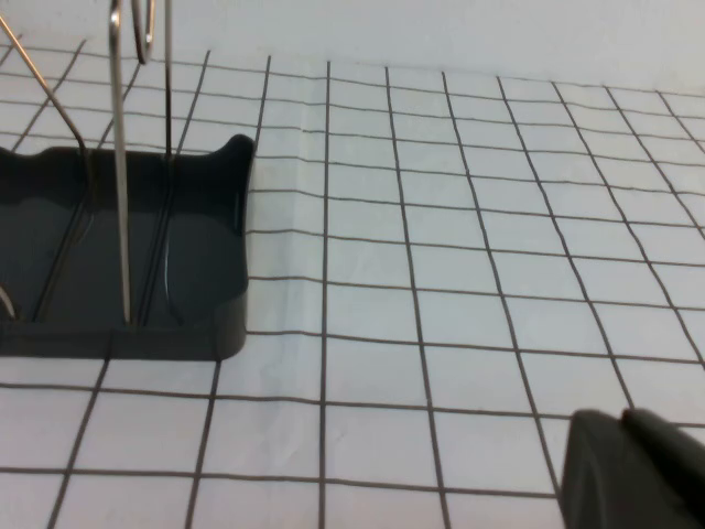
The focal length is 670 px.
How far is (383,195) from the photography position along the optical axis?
0.429m

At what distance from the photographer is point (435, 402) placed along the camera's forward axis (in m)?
0.310

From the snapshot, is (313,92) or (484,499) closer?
(484,499)

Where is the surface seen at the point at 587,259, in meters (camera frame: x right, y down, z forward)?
(0.142, -0.011, 0.403)

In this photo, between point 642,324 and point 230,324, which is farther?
point 642,324

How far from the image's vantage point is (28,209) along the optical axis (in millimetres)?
378

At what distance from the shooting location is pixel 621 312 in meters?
0.372

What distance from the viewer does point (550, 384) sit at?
32.7 cm

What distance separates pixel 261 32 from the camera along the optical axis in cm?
54.5

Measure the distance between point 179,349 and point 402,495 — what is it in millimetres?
119

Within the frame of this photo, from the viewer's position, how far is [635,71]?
1.910ft

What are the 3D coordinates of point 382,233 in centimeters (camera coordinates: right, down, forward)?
(1.9, -2.7, 40.0)

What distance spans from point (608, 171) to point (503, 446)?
0.871ft

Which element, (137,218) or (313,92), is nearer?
(137,218)

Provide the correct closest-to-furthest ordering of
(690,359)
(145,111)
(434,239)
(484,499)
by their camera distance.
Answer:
(484,499), (690,359), (434,239), (145,111)

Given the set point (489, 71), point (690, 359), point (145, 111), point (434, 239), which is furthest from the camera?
point (489, 71)

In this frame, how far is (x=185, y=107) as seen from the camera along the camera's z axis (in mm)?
481

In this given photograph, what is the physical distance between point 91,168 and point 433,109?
0.849ft

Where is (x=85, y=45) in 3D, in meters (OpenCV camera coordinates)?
(-0.208, -0.183, 0.529)

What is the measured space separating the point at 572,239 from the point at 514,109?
0.162m

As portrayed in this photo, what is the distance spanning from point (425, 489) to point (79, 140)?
30.2cm

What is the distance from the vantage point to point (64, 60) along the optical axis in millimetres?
510

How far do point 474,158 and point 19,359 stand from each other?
317mm
